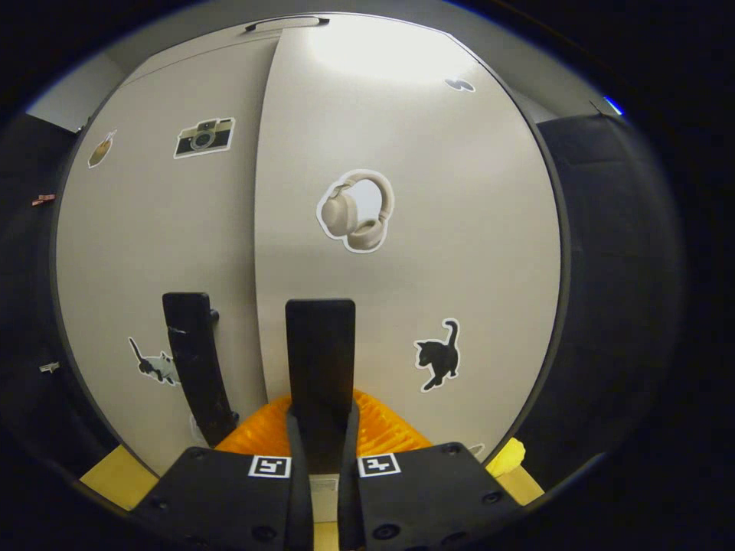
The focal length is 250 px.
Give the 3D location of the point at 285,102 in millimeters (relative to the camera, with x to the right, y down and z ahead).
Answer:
(-46, -131, 117)

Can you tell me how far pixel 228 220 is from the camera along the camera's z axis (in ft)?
0.41

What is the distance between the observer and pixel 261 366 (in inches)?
5.22

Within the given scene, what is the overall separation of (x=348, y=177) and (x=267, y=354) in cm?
12.4

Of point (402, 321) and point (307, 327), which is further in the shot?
point (402, 321)

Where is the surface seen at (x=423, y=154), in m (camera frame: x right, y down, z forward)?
(0.039, -0.085, 0.136)

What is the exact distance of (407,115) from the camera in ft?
0.43

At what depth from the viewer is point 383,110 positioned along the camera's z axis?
0.13 m

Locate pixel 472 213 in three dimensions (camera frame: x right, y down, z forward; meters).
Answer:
(0.069, -0.044, 0.144)

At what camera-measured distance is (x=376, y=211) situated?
5.25 inches

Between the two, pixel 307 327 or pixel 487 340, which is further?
pixel 487 340

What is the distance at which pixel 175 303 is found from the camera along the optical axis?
0.301 ft

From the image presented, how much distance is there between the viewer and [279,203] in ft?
0.40

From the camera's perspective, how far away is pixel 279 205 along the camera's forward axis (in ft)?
0.40

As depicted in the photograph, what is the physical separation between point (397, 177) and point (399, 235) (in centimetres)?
3.9

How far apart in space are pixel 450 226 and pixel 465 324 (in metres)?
0.07

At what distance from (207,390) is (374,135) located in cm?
19.6

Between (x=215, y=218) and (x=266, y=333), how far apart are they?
0.09 metres

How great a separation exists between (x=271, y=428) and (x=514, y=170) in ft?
0.79

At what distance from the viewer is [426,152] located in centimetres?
13.6

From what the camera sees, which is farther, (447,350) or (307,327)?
(447,350)
